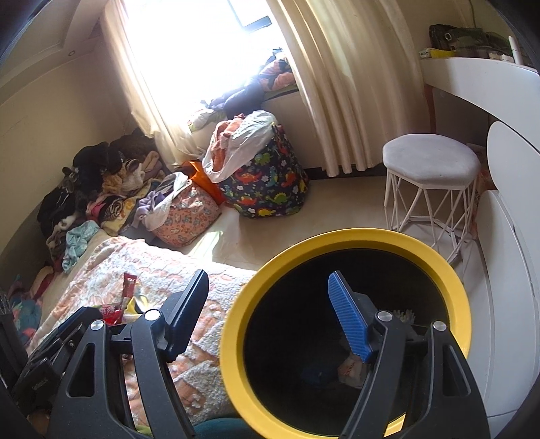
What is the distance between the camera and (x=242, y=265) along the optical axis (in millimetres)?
1060

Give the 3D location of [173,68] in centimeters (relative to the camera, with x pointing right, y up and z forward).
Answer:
(-88.9, 143.0, 138.4)

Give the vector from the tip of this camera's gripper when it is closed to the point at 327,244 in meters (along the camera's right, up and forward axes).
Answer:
(0.077, 0.006, 0.137)

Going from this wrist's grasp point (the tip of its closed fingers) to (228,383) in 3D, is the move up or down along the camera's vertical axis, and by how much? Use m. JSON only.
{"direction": "down", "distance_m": 0.121}

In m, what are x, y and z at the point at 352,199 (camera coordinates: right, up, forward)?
(0.477, 0.130, 1.119)

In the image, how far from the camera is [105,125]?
5.619 feet

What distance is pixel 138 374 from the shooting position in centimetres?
4.2

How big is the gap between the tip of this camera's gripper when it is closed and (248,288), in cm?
13.4

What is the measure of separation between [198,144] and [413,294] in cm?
179.8

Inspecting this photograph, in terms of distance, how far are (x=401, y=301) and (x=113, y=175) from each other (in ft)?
6.119

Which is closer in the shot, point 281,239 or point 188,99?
point 281,239

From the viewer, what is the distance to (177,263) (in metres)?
0.396

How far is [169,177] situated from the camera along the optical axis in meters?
1.464

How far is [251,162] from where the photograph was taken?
100.7 centimetres

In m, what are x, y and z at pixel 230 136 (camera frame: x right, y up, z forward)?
(-0.196, 0.432, 0.979)

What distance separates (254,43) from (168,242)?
63.00 inches

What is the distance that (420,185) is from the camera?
1.396 feet

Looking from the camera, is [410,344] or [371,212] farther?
[371,212]

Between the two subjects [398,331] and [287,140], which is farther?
[287,140]

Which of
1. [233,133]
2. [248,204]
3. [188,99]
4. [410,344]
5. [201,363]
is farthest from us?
[188,99]

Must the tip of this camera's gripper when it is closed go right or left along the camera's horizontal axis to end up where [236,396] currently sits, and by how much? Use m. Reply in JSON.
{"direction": "left", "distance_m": 0.031}

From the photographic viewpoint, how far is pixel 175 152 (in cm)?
154.8

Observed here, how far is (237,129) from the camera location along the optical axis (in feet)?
3.293

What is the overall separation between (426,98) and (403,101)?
0.521 feet

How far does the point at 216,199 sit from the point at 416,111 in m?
1.506

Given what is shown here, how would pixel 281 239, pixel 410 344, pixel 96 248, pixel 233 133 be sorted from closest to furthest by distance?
pixel 410 344
pixel 96 248
pixel 233 133
pixel 281 239

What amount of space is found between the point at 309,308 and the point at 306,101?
3.306 ft
